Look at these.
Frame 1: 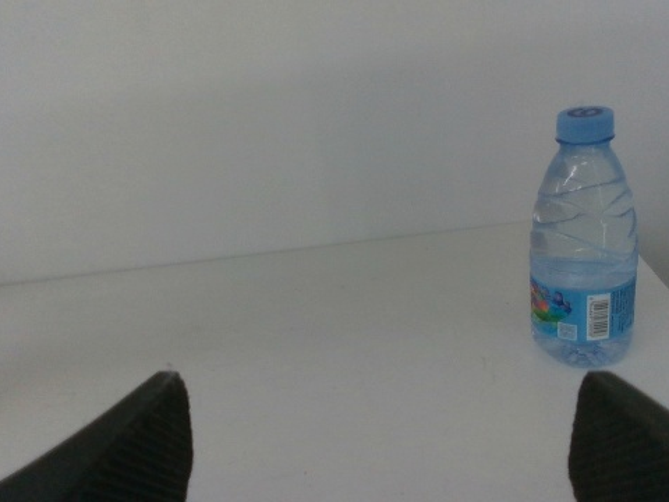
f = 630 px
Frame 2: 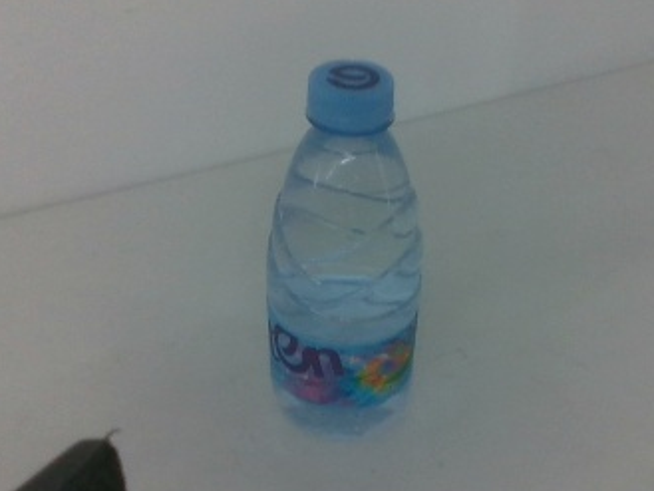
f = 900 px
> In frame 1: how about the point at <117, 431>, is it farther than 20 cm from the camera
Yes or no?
no
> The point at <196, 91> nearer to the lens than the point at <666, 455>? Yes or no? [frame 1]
no
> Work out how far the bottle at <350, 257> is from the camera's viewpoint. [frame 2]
33.2 cm
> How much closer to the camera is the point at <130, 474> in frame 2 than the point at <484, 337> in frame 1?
6.5 cm
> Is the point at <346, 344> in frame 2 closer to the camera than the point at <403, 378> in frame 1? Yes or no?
yes
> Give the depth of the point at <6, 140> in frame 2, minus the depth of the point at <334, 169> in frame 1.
-10.8 cm
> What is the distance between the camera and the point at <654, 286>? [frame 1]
49.3 cm
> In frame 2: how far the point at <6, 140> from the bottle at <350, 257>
27.5 cm
